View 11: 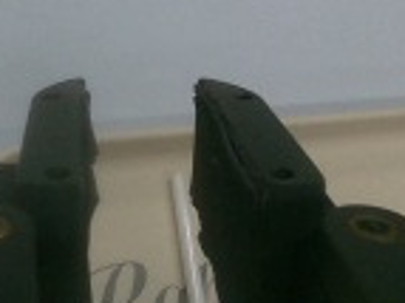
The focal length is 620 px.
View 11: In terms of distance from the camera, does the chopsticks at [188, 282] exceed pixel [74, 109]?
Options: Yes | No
Yes
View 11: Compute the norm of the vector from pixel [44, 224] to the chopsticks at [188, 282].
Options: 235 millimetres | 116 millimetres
116 millimetres
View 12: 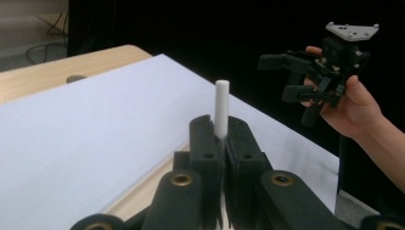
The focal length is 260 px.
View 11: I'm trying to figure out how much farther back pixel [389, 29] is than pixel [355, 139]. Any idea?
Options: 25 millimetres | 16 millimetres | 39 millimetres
39 millimetres
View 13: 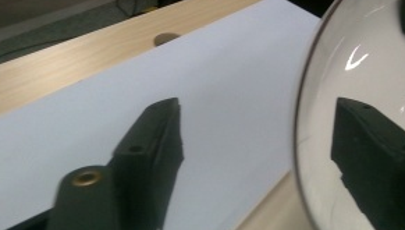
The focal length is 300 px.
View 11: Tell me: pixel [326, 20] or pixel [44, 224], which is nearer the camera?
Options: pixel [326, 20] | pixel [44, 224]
pixel [44, 224]
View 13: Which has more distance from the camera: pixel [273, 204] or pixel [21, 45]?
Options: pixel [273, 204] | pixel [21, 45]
pixel [21, 45]
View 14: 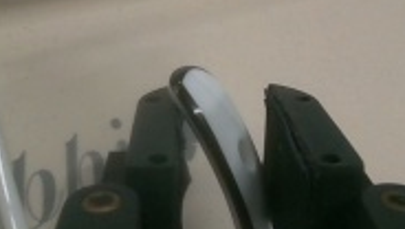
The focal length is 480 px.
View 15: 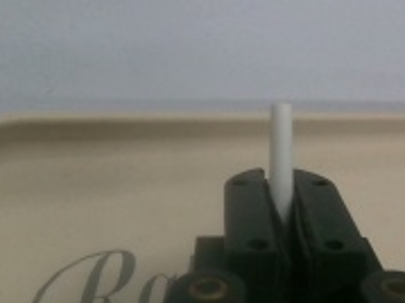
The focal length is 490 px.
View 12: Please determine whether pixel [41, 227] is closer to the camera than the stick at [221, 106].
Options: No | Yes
No
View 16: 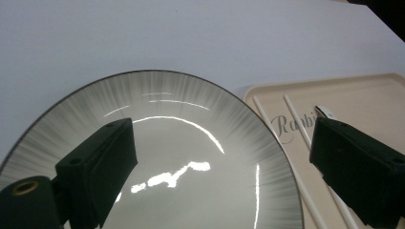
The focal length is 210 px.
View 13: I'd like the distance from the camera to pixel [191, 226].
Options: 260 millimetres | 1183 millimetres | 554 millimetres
260 millimetres
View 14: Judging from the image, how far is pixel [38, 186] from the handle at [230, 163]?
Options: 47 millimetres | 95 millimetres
47 millimetres
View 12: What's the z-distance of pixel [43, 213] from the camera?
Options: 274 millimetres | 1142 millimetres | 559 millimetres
274 millimetres
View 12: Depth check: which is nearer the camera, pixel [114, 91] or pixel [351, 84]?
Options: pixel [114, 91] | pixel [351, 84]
pixel [351, 84]
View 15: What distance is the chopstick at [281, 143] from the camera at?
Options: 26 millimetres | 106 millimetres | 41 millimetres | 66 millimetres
106 millimetres
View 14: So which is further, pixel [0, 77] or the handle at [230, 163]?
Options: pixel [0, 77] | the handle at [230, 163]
pixel [0, 77]
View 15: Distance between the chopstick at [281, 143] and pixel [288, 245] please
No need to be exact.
25 millimetres.
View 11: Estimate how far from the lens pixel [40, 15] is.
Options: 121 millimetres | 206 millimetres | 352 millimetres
206 millimetres
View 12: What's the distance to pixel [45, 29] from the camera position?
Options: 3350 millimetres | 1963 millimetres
1963 millimetres
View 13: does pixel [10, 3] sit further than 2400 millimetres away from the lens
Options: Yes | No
No
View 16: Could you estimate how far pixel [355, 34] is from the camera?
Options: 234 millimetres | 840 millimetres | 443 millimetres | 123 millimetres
443 millimetres
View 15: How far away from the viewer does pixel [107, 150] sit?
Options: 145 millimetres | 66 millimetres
145 millimetres
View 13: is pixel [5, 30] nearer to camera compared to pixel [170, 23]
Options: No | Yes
No
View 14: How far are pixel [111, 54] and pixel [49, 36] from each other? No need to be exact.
17 millimetres.
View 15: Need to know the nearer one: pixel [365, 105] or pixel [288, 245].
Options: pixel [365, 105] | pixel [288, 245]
pixel [288, 245]
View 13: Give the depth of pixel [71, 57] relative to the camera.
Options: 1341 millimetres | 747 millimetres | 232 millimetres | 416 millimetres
416 millimetres
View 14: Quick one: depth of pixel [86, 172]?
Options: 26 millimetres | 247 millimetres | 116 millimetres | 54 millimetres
116 millimetres
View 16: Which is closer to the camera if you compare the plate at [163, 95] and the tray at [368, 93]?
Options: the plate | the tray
the plate
